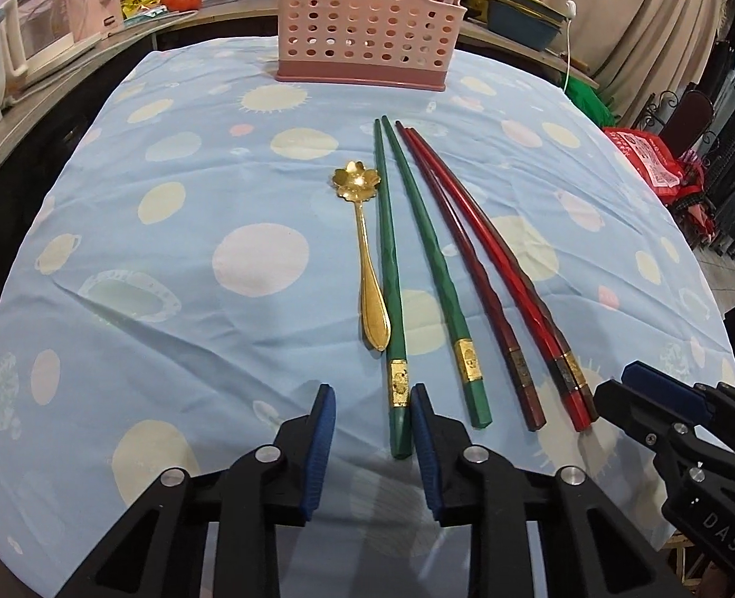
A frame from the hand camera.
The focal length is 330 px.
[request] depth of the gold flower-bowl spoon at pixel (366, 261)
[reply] approximately 16.0 centimetres
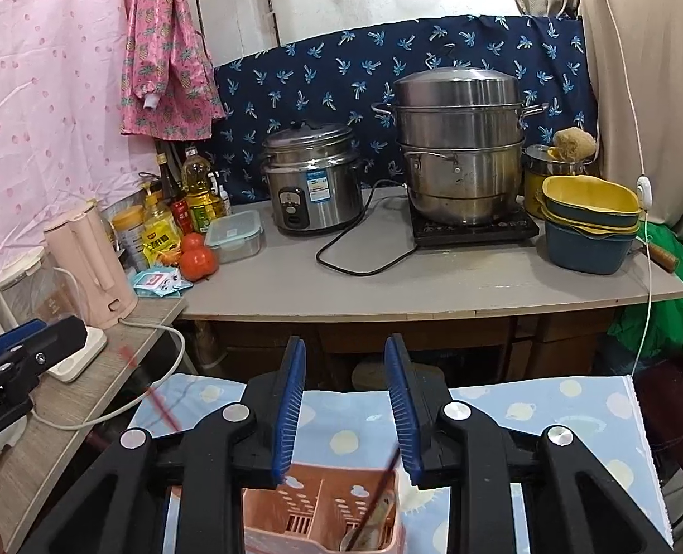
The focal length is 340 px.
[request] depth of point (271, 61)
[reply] approximately 89.0 centimetres
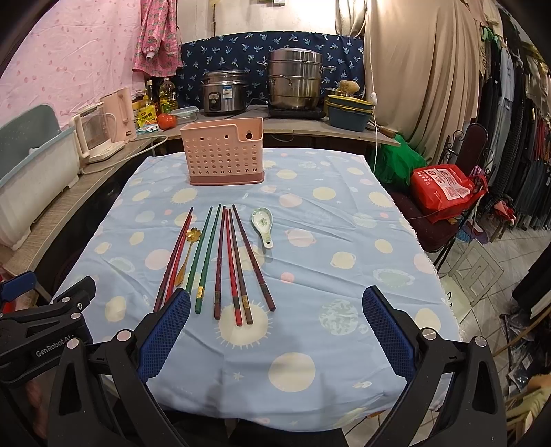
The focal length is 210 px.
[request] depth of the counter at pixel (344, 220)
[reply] approximately 38.8 centimetres
